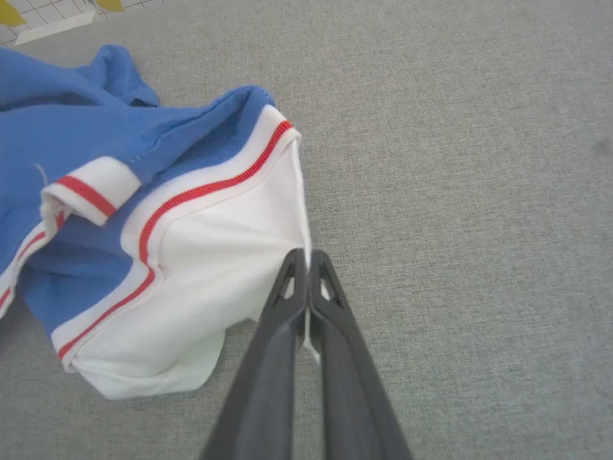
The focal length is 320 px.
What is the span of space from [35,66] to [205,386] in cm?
19.2

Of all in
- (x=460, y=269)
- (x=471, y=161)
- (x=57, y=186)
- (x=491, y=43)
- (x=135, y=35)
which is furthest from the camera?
(x=135, y=35)

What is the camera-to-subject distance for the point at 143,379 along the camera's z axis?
0.129 m

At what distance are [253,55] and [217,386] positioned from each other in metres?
0.222

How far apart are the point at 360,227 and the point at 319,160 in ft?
0.159

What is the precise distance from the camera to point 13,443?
0.150 meters

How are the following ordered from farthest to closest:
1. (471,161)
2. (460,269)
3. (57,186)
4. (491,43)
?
1. (491,43)
2. (471,161)
3. (460,269)
4. (57,186)

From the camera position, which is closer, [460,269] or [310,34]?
[460,269]

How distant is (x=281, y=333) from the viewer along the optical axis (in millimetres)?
72

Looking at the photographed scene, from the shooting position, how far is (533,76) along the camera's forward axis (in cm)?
19.6

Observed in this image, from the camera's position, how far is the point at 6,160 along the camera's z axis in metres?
0.137

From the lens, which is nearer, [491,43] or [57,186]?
[57,186]

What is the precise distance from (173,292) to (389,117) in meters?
0.155

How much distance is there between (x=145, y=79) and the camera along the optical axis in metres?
0.237

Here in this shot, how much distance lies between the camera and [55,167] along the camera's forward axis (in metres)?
0.132

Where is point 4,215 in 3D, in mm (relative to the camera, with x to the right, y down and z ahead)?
(-142, -7, 139)

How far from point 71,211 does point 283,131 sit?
0.088 meters

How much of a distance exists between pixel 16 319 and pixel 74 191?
12.9 cm

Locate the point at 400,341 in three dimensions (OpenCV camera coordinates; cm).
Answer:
(4.3, 5.1, 14.6)

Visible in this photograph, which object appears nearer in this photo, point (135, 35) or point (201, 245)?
point (201, 245)

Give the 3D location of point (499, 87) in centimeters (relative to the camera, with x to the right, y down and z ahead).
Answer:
(11.9, -8.8, 19.4)

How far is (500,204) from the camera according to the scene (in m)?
0.164

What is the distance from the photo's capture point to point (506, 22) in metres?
0.220
